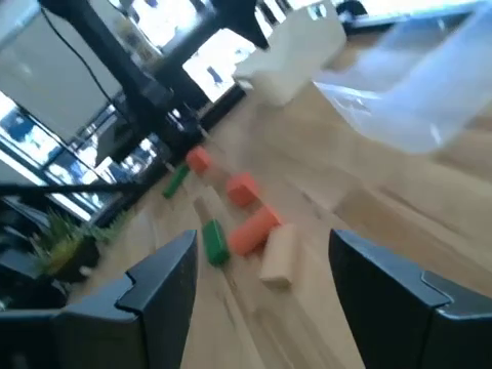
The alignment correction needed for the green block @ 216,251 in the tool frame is 3.3 centimeters left and 15.7 centimeters down.
